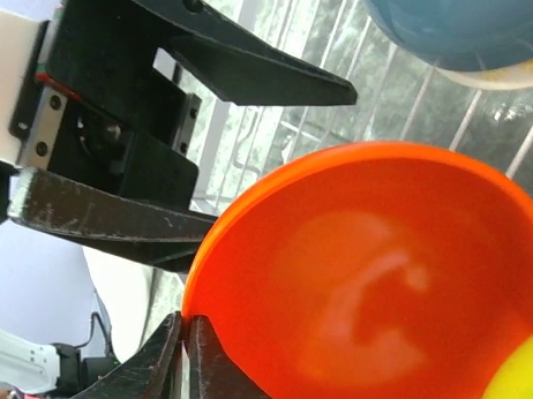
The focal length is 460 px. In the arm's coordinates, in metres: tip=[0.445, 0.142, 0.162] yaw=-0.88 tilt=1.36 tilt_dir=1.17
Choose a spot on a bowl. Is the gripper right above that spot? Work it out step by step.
Bowl: at (377, 275)
Spot straight below the gripper: (284, 326)
Gap right in the image ≈ 0.023 m
Gap up in the image ≈ 0.016 m
Image right, in the arm's axes = (cos(yaw), sin(yaw)) = (cos(-0.88), sin(-0.88)) = (0.637, -0.771)
Image up, in the arm's axes = (-sin(yaw), cos(yaw)) = (0.771, 0.637)
Move = gap right × image right + gap up × image up = 0.023 × (0.637, -0.771) + 0.016 × (0.771, 0.637) = (0.027, -0.008) m
New position = tip + move = (0.445, 0.142) + (0.027, -0.008) = (0.472, 0.134) m
Length of the move = √(0.027² + (-0.008)²) = 0.028 m
Lined up (within 0.02 m)? 0.028 ≥ 0.02, so no
